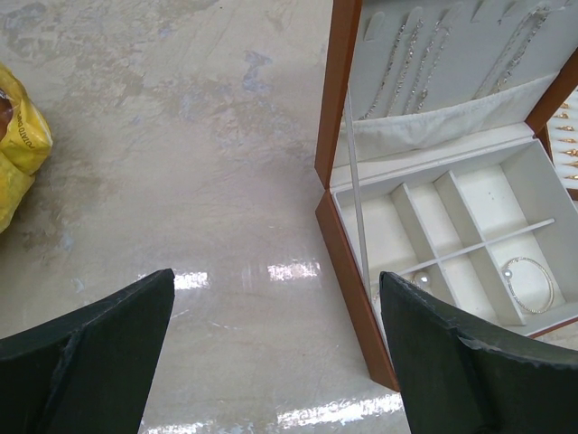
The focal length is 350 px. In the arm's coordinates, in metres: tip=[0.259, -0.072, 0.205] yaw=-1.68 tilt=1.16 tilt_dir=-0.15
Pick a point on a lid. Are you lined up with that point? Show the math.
Lid: at (444, 70)
Going straight down, the gripper lands at: (265, 310)
Error right in the image ≈ 0.125 m
Error up in the image ≈ 0.163 m
Image right, in the arm's axes = (cos(yaw), sin(yaw)) = (cos(-1.68), sin(-1.68)) = (-0.109, -0.994)
Image up, in the arm's axes = (-sin(yaw), cos(yaw)) = (0.994, -0.109)
Move = error right × image right + error up × image up = 0.125 × (-0.109, -0.994) + 0.163 × (0.994, -0.109) = (0.148, -0.142) m
Goal = tip + move = (0.259, -0.072) + (0.148, -0.142) = (0.407, -0.214) m
Length of the move = √(0.148² + (-0.142)²) = 0.205 m
Lined up (within 0.02 m)? 0.205 ≥ 0.02, so no
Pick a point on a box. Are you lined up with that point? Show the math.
Box: at (450, 192)
Going straight down, the gripper lands at: (265, 310)
Error right in the image ≈ 0.184 m
Error up in the image ≈ 0.116 m
Image right, in the arm's axes = (cos(yaw), sin(yaw)) = (cos(-1.68), sin(-1.68)) = (-0.109, -0.994)
Image up, in the arm's axes = (-sin(yaw), cos(yaw)) = (0.994, -0.109)
Move = error right × image right + error up × image up = 0.184 × (-0.109, -0.994) + 0.116 × (0.994, -0.109) = (0.095, -0.196) m
Goal = tip + move = (0.259, -0.072) + (0.095, -0.196) = (0.354, -0.268) m
Length of the move = √(0.095² + (-0.196)²) = 0.218 m
Lined up (within 0.02 m)? 0.218 ≥ 0.02, so no
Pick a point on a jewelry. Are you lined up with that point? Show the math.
Jewelry: at (507, 270)
Going straight down, the gripper lands at: (265, 310)
Error right in the image ≈ 0.250 m
Error up in the image ≈ 0.040 m
Image right, in the arm's axes = (cos(yaw), sin(yaw)) = (cos(-1.68), sin(-1.68)) = (-0.109, -0.994)
Image up, in the arm's axes = (-sin(yaw), cos(yaw)) = (0.994, -0.109)
Move = error right × image right + error up × image up = 0.250 × (-0.109, -0.994) + 0.040 × (0.994, -0.109) = (0.013, -0.253) m
Goal = tip + move = (0.259, -0.072) + (0.013, -0.253) = (0.272, -0.325) m
Length of the move = √(0.013² + (-0.253)²) = 0.253 m
Lined up (within 0.02 m)? 0.253 ≥ 0.02, so no
